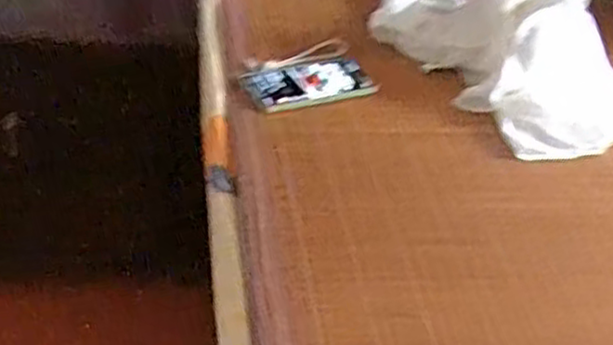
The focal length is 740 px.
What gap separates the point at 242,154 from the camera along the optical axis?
806 mm

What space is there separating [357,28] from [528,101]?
283mm

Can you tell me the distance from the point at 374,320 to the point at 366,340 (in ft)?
0.082

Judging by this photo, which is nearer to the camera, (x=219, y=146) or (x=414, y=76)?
(x=219, y=146)

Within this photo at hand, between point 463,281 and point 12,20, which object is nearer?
point 463,281

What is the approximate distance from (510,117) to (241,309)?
17.15 inches

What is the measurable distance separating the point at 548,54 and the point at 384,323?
442 mm

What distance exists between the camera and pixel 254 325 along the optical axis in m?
0.633

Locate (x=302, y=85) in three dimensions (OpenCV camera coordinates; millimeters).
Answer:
(-5, -108, 919)

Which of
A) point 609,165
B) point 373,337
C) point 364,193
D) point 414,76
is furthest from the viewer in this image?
point 414,76

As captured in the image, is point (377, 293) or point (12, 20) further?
point (12, 20)

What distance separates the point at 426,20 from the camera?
41.92 inches

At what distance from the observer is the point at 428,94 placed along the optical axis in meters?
0.951

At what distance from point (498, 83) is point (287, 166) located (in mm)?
296

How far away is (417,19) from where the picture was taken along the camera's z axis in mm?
1072

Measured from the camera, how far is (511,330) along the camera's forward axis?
25.60 inches

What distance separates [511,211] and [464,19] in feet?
1.056

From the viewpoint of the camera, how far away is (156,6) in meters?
1.339

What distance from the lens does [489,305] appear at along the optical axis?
2.188 feet

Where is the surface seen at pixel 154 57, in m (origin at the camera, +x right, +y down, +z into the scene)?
(-0.193, -0.148, 0.948)

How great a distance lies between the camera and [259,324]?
63.5 cm

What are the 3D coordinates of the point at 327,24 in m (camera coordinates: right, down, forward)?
(0.031, -0.211, 1.053)

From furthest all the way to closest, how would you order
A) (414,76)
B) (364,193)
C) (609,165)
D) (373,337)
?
(414,76), (609,165), (364,193), (373,337)
